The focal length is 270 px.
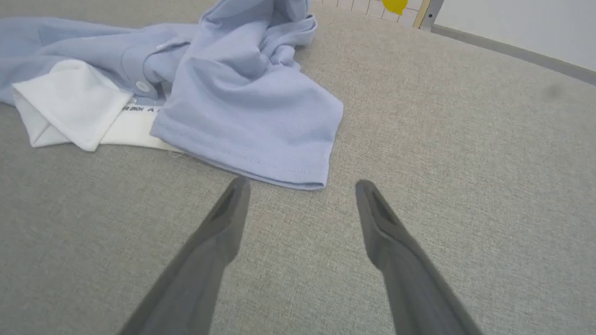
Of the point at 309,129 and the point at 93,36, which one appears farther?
the point at 93,36

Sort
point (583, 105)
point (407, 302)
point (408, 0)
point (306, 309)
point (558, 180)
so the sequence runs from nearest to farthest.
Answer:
point (407, 302)
point (306, 309)
point (558, 180)
point (583, 105)
point (408, 0)

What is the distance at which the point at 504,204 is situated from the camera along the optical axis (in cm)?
21.8

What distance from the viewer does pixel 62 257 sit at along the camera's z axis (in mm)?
186

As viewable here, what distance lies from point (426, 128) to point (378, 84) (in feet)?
0.229

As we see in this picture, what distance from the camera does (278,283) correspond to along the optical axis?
0.599 feet

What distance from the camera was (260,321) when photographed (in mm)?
174

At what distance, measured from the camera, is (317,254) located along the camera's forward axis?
0.190 metres

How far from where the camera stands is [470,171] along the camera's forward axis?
0.232 metres

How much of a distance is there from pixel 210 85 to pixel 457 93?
25.7 cm

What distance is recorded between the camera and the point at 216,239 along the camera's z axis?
7.8 centimetres

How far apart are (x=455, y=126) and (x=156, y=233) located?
0.279m

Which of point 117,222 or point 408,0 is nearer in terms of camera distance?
point 117,222

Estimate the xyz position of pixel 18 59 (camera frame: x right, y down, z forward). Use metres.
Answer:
(-0.260, -0.101, 0.230)

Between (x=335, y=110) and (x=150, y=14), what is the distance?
0.282 m

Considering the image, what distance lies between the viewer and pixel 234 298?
0.585ft

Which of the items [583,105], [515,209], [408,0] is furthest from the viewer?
[408,0]

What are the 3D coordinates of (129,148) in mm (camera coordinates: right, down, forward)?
(-143, -16, 223)

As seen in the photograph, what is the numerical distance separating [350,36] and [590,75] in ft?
3.658

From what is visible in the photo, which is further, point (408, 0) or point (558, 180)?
point (408, 0)

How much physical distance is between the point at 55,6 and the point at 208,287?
468 mm

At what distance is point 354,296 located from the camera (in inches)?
7.08

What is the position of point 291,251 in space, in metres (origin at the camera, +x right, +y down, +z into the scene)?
(-0.004, 0.060, 0.191)
